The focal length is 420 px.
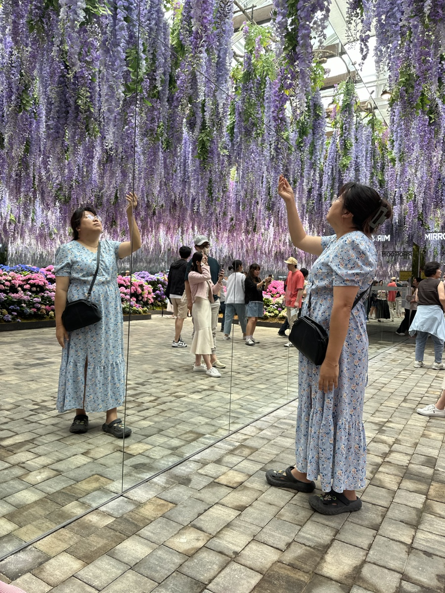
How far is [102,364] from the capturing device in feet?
7.98

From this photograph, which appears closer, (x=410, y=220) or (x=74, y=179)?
(x=74, y=179)

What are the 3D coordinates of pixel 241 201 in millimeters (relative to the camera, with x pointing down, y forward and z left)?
(-842, 3744, -168)

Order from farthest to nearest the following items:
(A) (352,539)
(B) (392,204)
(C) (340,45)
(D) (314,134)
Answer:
(B) (392,204) > (D) (314,134) > (C) (340,45) > (A) (352,539)

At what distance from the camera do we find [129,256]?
6.98ft

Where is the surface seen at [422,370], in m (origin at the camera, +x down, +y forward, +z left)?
(0.96, 5.48, -2.59)

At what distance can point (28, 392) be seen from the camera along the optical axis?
242cm

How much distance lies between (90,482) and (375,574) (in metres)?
1.24

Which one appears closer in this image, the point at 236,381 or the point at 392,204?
the point at 236,381

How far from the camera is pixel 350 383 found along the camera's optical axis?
1837 mm

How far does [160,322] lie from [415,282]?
6141 millimetres

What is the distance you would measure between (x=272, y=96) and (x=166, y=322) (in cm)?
235

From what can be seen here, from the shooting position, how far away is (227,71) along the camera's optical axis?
3.41 m

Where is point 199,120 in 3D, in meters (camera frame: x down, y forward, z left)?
(-1.28, 3.09, 0.17)

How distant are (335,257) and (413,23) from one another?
1.88 meters

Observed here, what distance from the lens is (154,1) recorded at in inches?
101

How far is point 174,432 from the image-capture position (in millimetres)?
2553

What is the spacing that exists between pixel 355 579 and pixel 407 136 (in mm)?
5017

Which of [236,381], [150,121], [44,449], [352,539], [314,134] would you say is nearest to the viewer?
[352,539]

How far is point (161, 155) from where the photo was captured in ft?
8.75

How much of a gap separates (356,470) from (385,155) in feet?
19.5

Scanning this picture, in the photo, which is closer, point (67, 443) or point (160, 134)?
point (67, 443)

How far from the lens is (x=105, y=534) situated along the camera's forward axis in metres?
1.64
